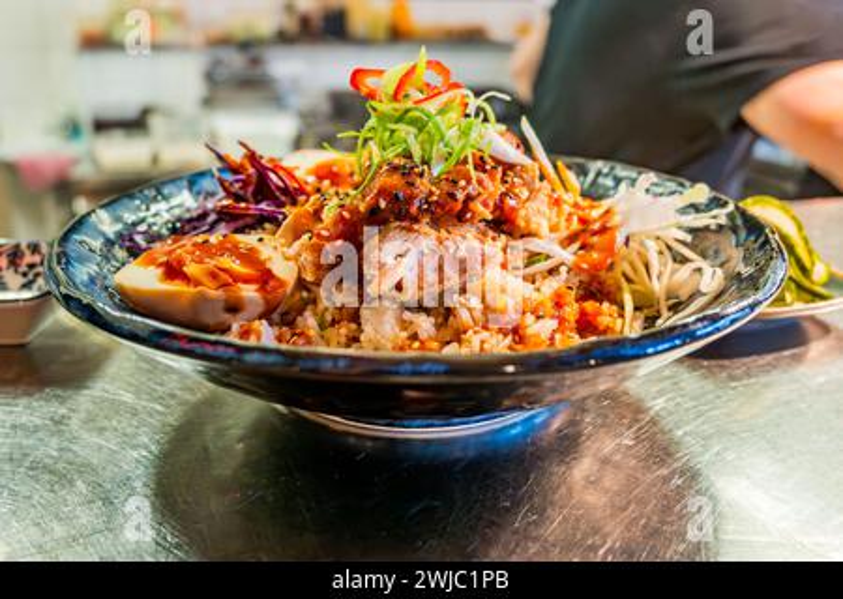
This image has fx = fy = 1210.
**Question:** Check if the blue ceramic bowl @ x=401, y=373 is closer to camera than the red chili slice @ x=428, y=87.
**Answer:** yes

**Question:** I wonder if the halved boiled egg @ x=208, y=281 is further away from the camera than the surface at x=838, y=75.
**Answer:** no

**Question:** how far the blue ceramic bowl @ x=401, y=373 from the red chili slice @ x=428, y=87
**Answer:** About 14.1 centimeters, straight-line.

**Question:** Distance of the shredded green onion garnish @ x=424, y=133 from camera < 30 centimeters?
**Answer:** no

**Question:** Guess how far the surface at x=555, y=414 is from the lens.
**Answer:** The camera is 40.4 centimeters from the surface at x=555, y=414.

